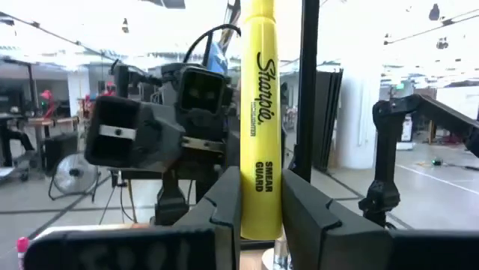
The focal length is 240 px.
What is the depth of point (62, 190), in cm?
290.7
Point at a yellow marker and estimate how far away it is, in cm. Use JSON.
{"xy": [260, 165], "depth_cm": 9.8}
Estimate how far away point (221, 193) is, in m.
0.080
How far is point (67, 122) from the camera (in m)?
3.972
